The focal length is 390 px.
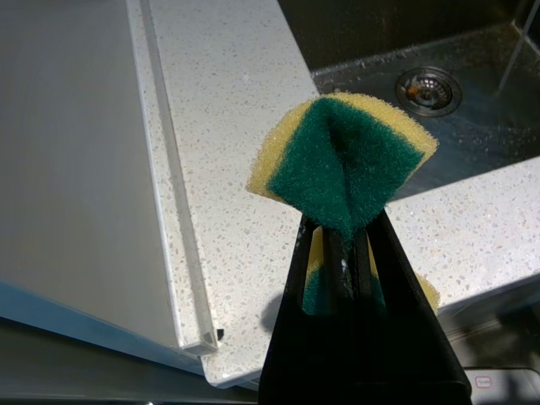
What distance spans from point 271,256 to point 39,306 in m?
0.197

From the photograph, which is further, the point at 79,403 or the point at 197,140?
the point at 197,140

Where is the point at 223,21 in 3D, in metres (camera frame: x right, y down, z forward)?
(-0.050, -0.199, 0.440)

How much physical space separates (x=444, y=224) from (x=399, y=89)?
44.4 cm

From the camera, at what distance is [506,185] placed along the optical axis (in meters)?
0.322

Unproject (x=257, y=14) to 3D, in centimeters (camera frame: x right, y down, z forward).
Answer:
(-1.3, -20.8, 43.9)

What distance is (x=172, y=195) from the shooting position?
1.060 ft

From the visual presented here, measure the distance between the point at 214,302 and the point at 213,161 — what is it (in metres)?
0.127

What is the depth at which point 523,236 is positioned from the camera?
0.300 metres

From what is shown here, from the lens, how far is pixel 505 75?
67.5 centimetres

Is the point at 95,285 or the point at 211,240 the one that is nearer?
the point at 95,285

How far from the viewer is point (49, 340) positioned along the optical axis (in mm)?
187

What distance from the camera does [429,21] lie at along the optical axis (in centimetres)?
67.4

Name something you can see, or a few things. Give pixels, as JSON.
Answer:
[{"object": "yellow-green sponge", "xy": [342, 159]}]

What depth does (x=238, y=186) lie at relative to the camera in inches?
13.78

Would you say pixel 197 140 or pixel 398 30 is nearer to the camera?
pixel 197 140

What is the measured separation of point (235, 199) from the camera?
345 mm

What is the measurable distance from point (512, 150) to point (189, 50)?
1.690ft
